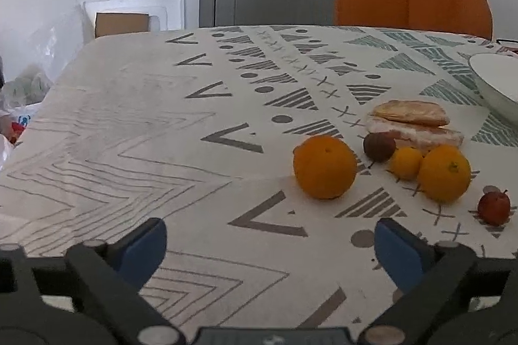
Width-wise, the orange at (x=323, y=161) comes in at 4.1 centimetres.
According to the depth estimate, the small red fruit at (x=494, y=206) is 23.3 centimetres from the camera.
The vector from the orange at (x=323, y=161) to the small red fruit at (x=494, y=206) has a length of 12.4 centimetres.
